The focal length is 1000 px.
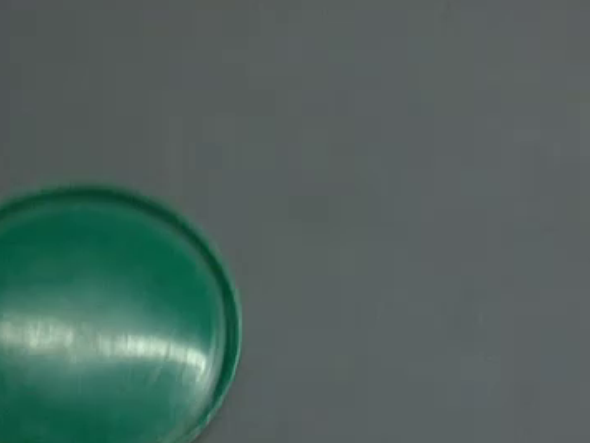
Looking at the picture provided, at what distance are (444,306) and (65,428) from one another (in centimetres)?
11.9

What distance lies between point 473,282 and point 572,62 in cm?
10.2

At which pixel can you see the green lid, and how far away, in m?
(75, 334), 0.286 m

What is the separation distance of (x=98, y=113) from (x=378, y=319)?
0.356ft

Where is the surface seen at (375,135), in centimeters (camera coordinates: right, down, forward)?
(2.7, -2.9, 33.7)

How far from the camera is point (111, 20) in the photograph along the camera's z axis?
0.337 metres

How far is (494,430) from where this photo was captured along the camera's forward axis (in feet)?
0.985

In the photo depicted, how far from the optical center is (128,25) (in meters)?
0.337

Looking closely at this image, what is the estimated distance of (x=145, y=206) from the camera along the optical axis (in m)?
0.303

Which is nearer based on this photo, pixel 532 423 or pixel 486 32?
pixel 532 423

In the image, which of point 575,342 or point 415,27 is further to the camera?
point 415,27

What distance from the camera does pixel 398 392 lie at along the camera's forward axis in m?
0.300

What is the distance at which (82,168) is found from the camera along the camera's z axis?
31.1cm

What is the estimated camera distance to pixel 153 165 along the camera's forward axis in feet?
1.038

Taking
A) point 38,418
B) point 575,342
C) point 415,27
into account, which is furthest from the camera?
point 415,27

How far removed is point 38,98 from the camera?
1.047ft

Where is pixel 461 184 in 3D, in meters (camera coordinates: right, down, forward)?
(0.056, -0.012, 0.335)

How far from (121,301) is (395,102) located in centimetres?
11.8
